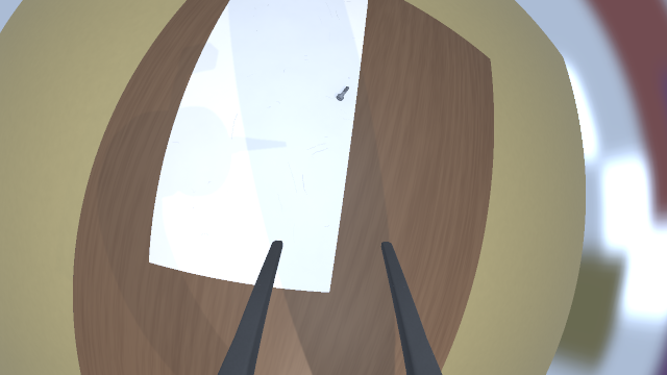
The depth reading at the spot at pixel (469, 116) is 37.9 cm.
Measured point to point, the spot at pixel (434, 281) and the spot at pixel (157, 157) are 41.4 cm apart.
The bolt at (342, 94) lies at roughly 30.1 cm from the camera.
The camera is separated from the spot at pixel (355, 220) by 29.7 cm.
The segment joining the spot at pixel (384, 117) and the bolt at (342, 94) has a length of 6.8 cm.
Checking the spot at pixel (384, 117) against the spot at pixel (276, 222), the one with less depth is the spot at pixel (276, 222).
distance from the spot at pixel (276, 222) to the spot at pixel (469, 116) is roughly 37.4 cm
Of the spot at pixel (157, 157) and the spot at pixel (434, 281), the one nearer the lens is the spot at pixel (157, 157).
